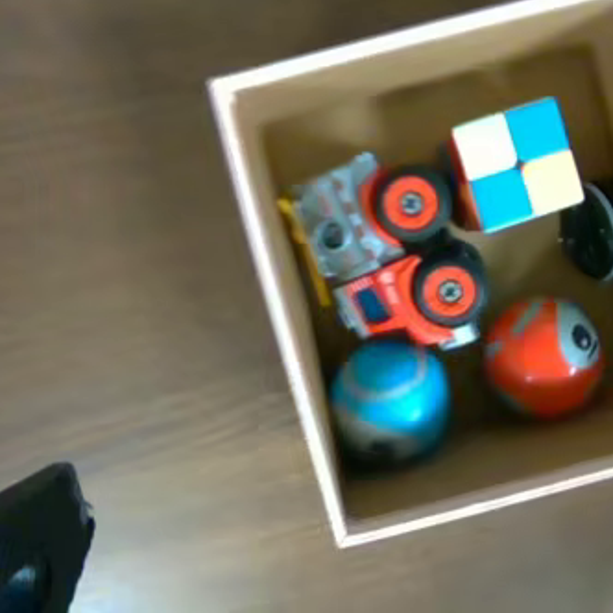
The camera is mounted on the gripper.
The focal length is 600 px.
In a y-up frame laid over the photo, is the y component of the offset vector from the coloured cube at pixel x=551, y=172 toward the orange ball negative or positive?
Negative.

When carrying the orange ball past obstacles, does the arm need more clearance than with the coloured cube at pixel x=551, y=172?
Yes.

Suppose the image is cut down the middle and the two halves trade places. Would the orange ball then sit in the right-hand half?
No.

Calling sorted(objects, key=lambda o: o.y) on pixel coordinates with y pointing down, which is first, the orange ball or the coloured cube at pixel x=551, y=172?
The coloured cube.

Moving the orange ball away from the photo's centre by pulling: which side is the puller on, right or left?
Right.

